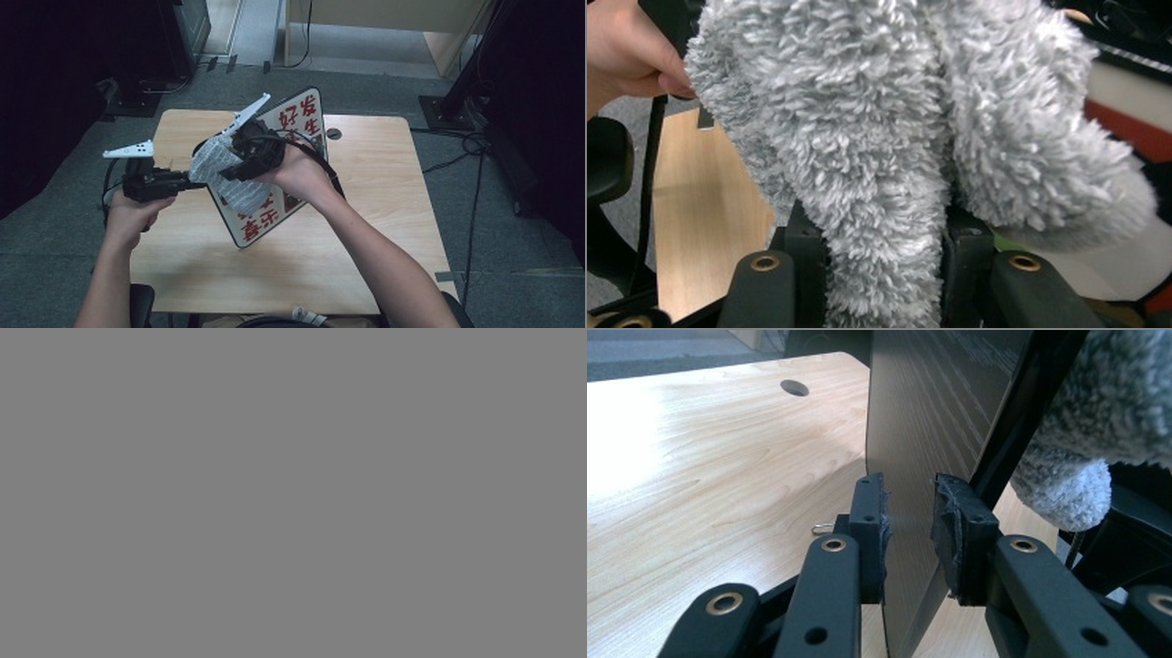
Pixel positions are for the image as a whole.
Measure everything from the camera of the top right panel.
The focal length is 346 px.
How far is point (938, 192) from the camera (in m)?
0.080
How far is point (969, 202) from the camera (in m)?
0.084
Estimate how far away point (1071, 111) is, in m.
0.067
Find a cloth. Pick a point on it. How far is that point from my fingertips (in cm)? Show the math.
Where the fingertips would meet: at (873, 209), depth ≈ 11.2 cm
Cloth: at (884, 102), depth ≈ 7.0 cm
Forward = object depth − fingertip depth = 7.0 − 11.2 = -4.2 cm
Right of the fingertips ≈ -0.1 cm
Down from the fingertips ≈ -2.4 cm
Straight-line distance = √(forward² + right² + down²) = √((-4.2)² + (-0.1)² + (-2.4)²) = 4.8 cm
